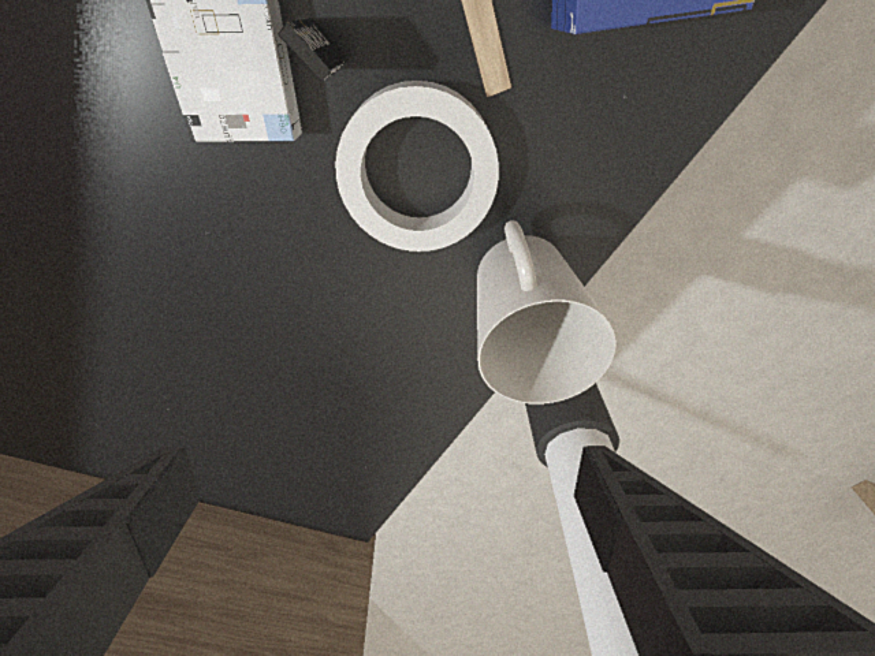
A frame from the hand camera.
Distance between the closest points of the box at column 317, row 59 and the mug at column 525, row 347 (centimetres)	13
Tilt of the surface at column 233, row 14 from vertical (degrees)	90
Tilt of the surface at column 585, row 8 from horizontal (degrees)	1
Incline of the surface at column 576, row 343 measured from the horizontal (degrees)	86
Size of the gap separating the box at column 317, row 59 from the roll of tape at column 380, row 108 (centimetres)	2
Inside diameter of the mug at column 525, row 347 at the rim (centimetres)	9
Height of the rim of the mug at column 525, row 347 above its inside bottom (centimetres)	10
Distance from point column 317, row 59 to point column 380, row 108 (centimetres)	5
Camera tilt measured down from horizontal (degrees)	53
